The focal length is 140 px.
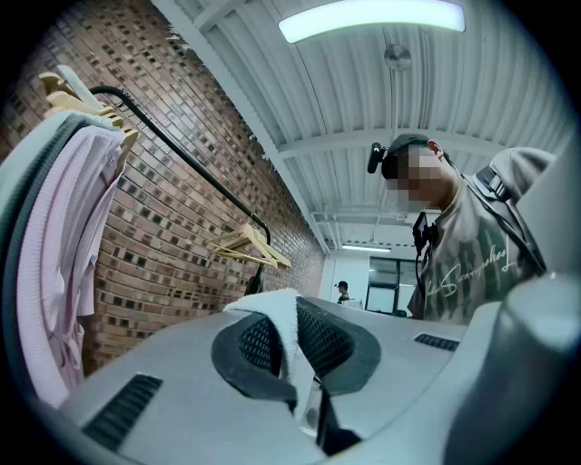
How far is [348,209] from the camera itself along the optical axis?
2633 millimetres

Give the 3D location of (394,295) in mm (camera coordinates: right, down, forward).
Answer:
(3051, 1872, 3201)

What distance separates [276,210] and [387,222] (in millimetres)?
2157

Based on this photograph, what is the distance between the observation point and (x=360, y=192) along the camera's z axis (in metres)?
2.177

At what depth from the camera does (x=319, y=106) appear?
116.2 cm

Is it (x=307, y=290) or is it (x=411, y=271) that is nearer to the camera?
(x=307, y=290)

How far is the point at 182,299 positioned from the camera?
2.263ft

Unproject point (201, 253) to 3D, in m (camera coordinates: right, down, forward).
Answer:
(-0.589, 0.154, 0.836)

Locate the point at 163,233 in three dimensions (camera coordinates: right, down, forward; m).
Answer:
(-0.698, 0.015, 0.613)

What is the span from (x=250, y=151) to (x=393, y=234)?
378.0 cm

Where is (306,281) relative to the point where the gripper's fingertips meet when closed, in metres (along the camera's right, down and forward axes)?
(0.354, 1.013, 2.658)

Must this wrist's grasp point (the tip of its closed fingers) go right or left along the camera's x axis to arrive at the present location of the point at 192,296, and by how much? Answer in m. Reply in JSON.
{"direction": "left", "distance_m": 0.649}

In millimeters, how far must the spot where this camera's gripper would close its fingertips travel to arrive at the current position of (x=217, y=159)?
1109

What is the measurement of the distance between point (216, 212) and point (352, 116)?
1.663 metres

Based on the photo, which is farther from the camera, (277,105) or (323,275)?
(323,275)

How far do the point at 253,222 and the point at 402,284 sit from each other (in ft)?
14.766

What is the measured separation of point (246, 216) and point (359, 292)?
3.715 meters

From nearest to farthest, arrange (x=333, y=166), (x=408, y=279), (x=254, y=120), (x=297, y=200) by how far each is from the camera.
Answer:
1. (x=254, y=120)
2. (x=333, y=166)
3. (x=297, y=200)
4. (x=408, y=279)

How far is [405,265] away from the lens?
3418 mm

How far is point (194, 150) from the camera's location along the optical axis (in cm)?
71.8

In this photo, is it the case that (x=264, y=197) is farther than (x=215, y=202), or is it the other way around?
(x=264, y=197)

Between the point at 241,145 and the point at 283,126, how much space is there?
78.2 cm

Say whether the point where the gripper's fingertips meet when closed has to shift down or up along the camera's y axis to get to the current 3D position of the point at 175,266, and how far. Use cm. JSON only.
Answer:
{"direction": "down", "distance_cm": 15.8}

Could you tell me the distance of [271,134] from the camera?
1630mm

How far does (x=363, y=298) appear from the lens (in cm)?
332.0

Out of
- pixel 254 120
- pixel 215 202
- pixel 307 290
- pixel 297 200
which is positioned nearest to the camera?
pixel 215 202

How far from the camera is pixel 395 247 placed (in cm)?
349.1
